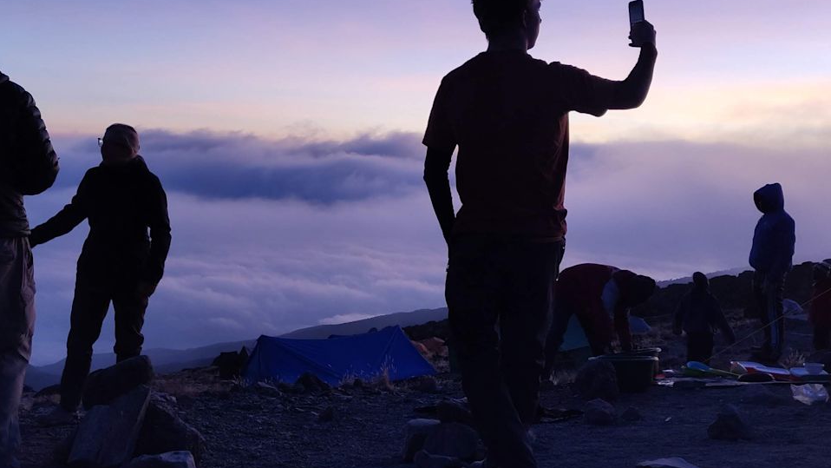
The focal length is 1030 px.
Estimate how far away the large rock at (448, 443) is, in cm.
480.9
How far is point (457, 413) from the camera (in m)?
5.453
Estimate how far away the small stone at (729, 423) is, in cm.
527.0
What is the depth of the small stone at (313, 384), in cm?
864.1
